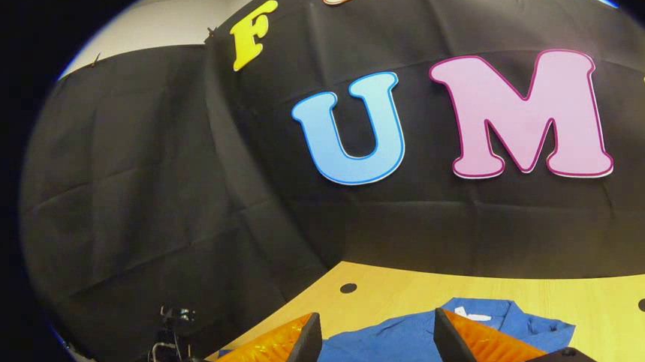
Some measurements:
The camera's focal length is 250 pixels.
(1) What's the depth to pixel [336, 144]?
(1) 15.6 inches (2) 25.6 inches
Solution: (2) 25.6 inches
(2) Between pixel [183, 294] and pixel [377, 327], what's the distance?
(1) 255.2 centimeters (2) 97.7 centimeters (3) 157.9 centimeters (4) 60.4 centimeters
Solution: (2) 97.7 centimeters
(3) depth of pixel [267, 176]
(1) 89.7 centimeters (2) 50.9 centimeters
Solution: (1) 89.7 centimeters
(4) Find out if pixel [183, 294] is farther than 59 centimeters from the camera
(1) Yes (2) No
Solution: (1) Yes
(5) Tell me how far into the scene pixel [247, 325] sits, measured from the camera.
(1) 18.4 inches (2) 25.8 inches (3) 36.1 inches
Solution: (3) 36.1 inches
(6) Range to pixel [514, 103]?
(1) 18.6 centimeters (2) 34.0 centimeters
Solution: (2) 34.0 centimeters
